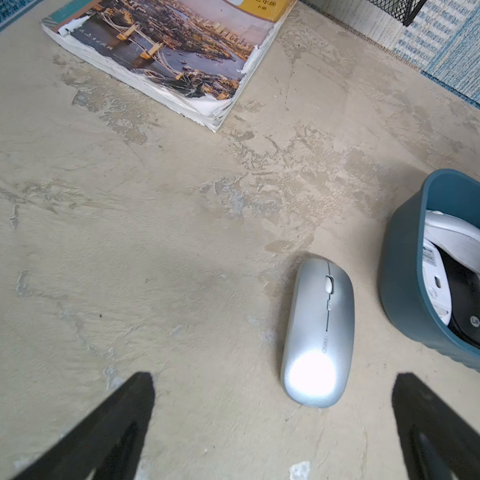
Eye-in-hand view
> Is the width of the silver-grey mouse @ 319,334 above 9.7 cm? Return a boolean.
false
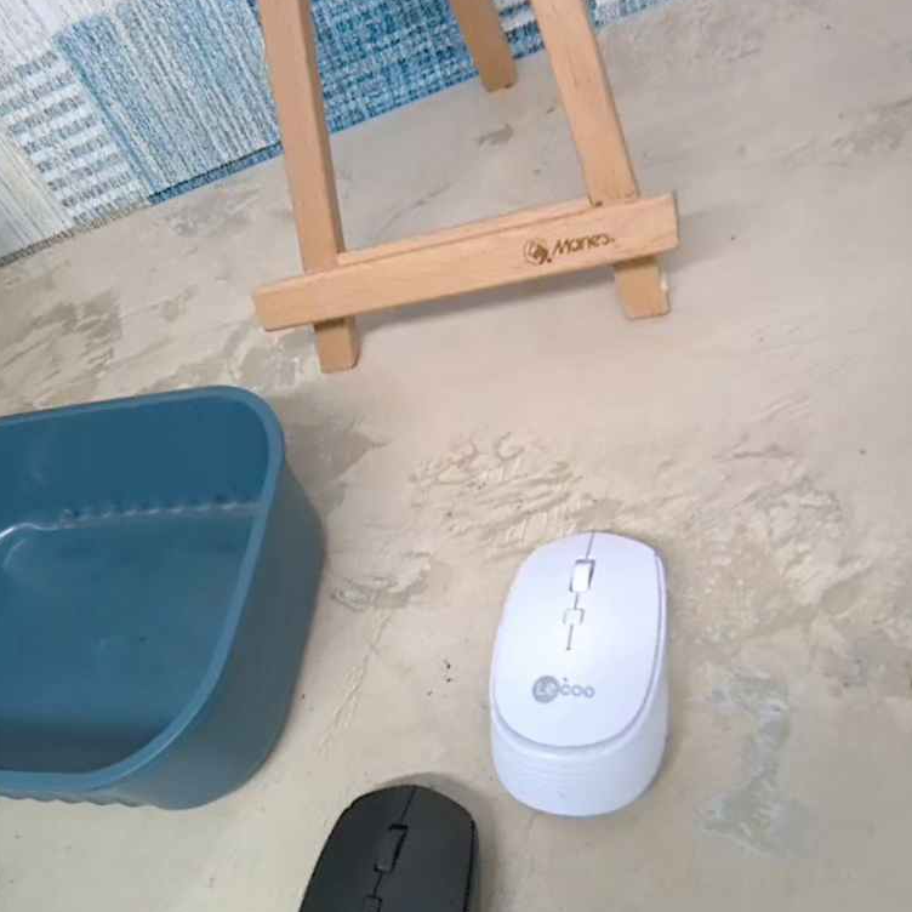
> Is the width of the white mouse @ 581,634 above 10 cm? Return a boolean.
false
